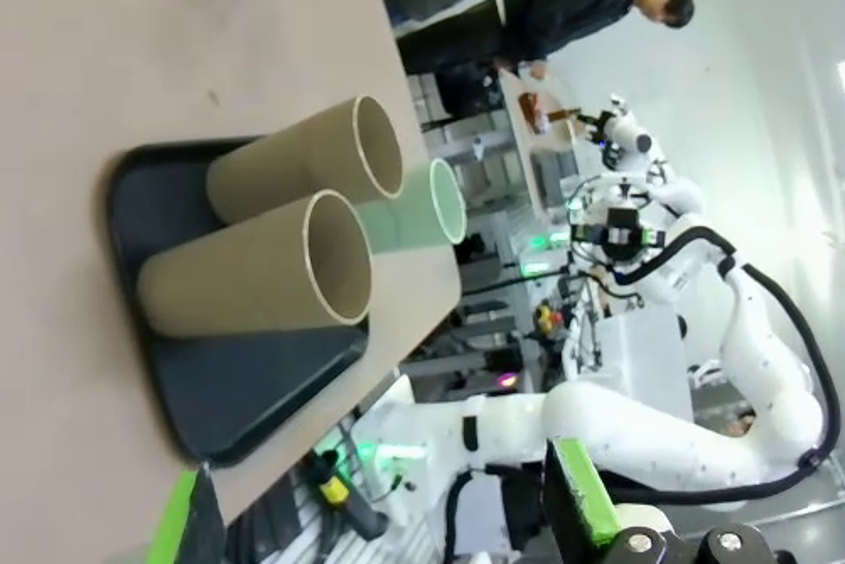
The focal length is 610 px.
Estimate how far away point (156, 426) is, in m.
0.399
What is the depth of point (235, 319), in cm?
37.2
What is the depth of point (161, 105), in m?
0.474
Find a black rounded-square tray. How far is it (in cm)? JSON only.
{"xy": [226, 389], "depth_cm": 46.2}
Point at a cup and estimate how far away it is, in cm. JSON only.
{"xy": [287, 269], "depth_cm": 33.8}
